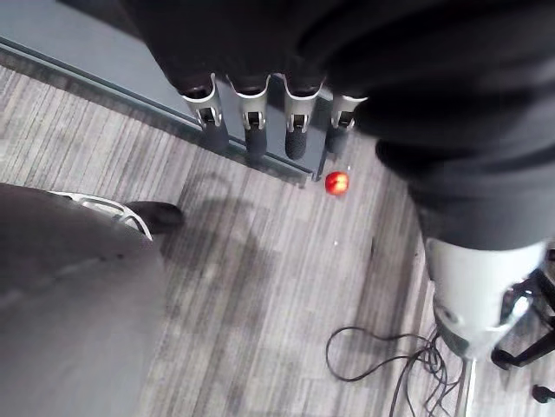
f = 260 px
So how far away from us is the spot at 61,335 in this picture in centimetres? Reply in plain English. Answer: It's roughly 11.7 cm from the lens.
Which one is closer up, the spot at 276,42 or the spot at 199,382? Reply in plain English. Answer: That would be the spot at 276,42.
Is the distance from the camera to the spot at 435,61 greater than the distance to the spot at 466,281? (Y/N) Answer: N
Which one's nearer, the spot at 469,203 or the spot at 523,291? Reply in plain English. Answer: The spot at 469,203, it seems.
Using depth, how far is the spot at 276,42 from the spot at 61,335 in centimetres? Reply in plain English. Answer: Best guess: 14.6 cm.
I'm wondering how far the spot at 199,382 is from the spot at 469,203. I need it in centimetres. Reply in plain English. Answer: ~65.8 cm
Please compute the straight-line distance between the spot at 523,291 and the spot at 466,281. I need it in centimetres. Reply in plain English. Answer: About 3.7 cm.
